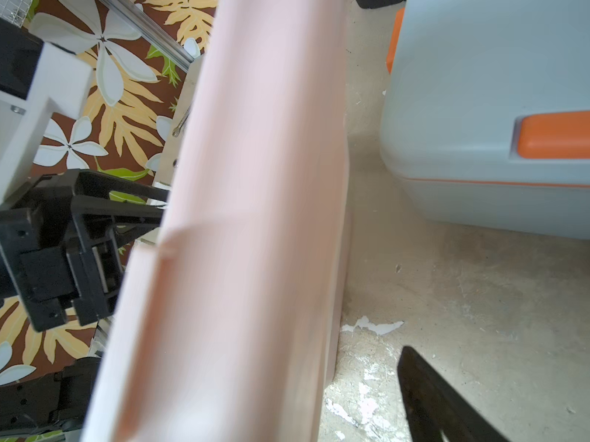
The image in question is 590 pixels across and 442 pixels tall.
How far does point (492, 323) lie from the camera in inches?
8.84

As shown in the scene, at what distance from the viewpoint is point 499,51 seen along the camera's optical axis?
131 mm

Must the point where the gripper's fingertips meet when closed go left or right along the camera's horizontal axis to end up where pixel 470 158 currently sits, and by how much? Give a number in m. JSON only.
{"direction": "right", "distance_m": 0.093}

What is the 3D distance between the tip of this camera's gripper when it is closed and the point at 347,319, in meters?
0.22

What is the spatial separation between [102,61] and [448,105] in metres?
0.83

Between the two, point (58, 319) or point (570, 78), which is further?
point (58, 319)

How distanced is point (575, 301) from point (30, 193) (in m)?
0.39

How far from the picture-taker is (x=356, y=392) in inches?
10.77

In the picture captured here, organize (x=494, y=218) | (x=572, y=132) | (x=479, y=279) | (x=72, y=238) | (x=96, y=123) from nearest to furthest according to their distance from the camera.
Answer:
(x=572, y=132) < (x=72, y=238) < (x=494, y=218) < (x=479, y=279) < (x=96, y=123)

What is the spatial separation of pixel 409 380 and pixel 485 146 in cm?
11.2

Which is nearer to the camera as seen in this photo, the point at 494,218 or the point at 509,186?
the point at 509,186

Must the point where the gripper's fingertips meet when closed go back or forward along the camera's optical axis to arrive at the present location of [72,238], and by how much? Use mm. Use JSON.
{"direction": "forward", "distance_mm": 40}

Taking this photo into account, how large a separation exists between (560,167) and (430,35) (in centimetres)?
10.2

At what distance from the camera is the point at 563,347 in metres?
0.20

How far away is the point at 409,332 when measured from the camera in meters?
0.26

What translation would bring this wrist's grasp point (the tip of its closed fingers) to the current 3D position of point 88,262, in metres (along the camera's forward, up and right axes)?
(0.038, 0.029, -0.112)

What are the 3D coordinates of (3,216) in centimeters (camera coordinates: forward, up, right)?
(12.0, 0.2, -14.2)

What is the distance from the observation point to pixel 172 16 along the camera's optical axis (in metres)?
0.66

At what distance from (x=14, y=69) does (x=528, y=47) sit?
25.8 cm

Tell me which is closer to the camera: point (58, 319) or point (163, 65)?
point (58, 319)

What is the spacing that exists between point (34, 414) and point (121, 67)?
2.384 feet

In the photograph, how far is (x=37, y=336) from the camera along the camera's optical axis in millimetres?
575

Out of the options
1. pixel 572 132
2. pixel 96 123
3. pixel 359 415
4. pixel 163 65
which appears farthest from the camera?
pixel 163 65

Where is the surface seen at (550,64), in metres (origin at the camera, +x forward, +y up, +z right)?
(0.117, 0.069, 0.121)

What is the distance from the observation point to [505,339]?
0.713 feet

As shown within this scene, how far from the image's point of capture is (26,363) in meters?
0.56

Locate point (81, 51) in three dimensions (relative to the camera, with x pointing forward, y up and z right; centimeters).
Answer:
(60.3, 38.6, -52.3)
